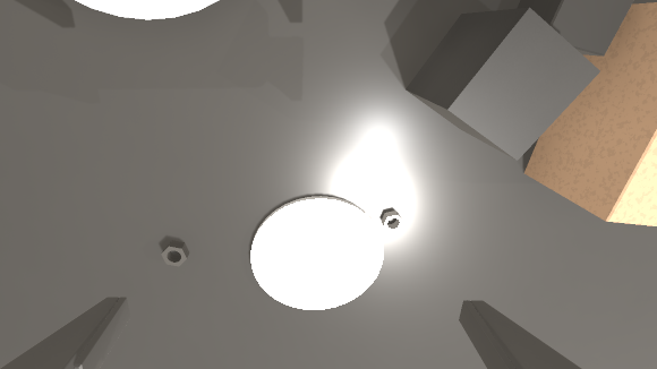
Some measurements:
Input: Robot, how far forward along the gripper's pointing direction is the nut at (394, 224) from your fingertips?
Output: 0.142 meters
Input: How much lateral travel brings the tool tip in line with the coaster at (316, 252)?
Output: Right by 0.016 meters
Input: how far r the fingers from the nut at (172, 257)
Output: 0.177 meters
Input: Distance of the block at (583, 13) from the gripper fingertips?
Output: 0.200 meters
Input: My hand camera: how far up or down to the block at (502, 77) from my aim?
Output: Up by 0.063 meters
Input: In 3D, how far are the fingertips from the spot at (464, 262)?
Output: 0.215 meters
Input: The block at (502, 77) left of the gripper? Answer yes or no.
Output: No
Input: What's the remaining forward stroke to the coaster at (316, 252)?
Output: 0.138 meters
